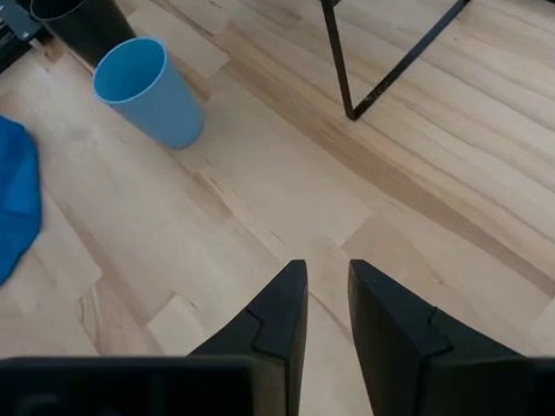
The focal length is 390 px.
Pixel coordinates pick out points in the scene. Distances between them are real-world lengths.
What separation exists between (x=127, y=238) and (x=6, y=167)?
21.2cm

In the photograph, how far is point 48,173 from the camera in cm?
49.7

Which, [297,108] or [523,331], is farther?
[297,108]

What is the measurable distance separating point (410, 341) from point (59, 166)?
530 mm

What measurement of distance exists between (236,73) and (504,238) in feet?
1.13

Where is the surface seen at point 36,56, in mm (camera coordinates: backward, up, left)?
(-605, 229, 364)

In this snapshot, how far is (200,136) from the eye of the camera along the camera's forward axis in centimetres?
45.2

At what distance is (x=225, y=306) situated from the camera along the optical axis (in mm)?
364

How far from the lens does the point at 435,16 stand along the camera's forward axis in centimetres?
42.8

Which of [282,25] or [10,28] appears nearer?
[282,25]

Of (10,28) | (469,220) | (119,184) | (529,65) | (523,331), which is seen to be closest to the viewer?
(523,331)

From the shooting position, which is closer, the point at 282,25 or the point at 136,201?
the point at 136,201

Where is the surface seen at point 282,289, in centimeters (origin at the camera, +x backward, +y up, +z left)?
(-8.5, -1.8, -0.1)

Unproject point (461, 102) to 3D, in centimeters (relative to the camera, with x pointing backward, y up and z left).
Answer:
(-37.9, 10.6, -18.3)

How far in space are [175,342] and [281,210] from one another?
0.518ft

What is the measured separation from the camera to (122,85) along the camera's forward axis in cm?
41.1

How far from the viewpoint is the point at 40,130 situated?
0.53 m

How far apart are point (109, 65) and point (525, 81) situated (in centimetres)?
41.1

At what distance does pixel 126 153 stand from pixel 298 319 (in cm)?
44.9

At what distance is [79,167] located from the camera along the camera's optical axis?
0.49m

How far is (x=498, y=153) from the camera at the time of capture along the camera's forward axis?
1.142ft

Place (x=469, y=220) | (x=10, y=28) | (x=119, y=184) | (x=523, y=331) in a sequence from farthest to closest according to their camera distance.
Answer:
(x=10, y=28)
(x=119, y=184)
(x=469, y=220)
(x=523, y=331)

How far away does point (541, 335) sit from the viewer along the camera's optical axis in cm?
28.4
